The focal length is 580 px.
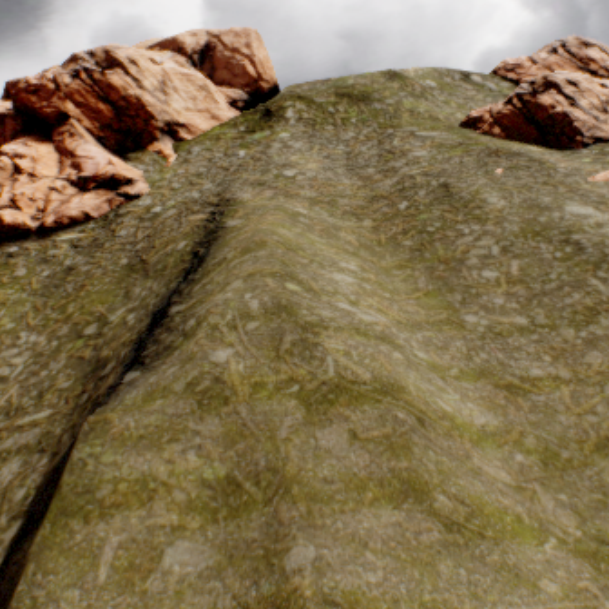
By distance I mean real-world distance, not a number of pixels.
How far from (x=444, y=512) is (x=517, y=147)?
32.8 metres

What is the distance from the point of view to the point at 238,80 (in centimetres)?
6085

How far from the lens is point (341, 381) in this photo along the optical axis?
18.8 meters

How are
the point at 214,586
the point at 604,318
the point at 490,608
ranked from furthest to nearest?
the point at 604,318 > the point at 214,586 > the point at 490,608

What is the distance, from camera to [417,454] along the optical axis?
16525mm

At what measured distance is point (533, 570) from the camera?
14.1 m

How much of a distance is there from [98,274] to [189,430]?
77.9 ft

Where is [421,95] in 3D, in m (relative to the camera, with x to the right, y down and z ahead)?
(12.21, -21.96, 56.78)

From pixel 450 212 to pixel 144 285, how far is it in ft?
58.8

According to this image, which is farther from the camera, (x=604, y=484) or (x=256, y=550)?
(x=604, y=484)

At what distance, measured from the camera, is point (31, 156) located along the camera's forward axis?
49.7 meters

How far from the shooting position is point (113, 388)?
25.1 m

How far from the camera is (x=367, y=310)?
23713 mm

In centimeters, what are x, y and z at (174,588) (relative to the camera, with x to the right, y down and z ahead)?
(-262, 588, 1448)

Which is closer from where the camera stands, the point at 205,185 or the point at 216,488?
the point at 216,488

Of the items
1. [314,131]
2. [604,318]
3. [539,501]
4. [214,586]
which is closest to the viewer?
[214,586]

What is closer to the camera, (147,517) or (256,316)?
(147,517)

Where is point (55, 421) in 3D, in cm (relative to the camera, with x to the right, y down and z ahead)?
(-1029, 453, 2782)

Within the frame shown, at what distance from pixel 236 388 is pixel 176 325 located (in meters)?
6.01

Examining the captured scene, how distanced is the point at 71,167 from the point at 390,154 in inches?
1028

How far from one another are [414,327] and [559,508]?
9284mm

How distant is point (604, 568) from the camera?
14.3 m

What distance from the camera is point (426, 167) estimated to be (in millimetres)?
40198
